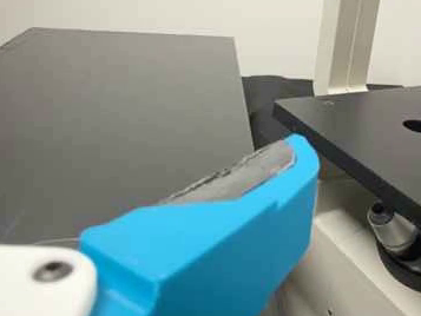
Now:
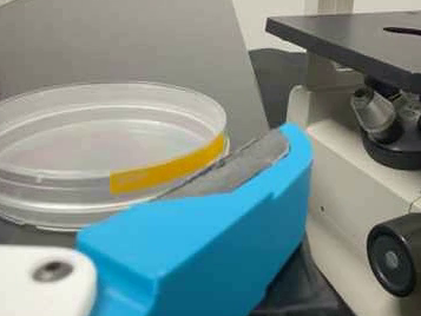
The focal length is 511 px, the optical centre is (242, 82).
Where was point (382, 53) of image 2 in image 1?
[407, 181]
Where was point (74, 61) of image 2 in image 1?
[57, 162]
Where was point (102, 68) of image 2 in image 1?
[86, 175]
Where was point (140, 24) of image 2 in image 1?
[136, 95]
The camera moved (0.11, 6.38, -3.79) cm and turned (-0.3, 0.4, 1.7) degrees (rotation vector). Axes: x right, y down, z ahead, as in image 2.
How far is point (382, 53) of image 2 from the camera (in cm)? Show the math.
Same point in image 1: (407, 181)
Lens distortion: small
Without the rotation = (407, 181) rotated by (0.3, -0.4, -1.7) degrees = (406, 173)
Shift in y = 173 - 53 = 120 px
Pixels from centre = 173 - 82 = 91 px
Depth = (focal length · move down - pixels from centre · move ahead) / shift = (511 · 6.38 - 91 · (-3.79)) / 120 = (3260.18 - (-344.89)) / 120 = 3605.07 / 120 = 30.0 cm
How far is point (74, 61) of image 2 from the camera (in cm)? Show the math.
Same point in image 1: (57, 162)
Lens distortion: small
Without the rotation = (57, 162) rotated by (0.3, -0.4, -1.7) degrees = (56, 165)
Shift in y = 165 - 61 = 104 px
Pixels from centre = 165 - 82 = 83 px
Depth = (focal length · move down - pixels from centre · move ahead) / shift = (511 · 6.38 - 83 · (-3.79)) / 104 = (3260.18 - (-314.57)) / 104 = 3574.75 / 104 = 34.4 cm
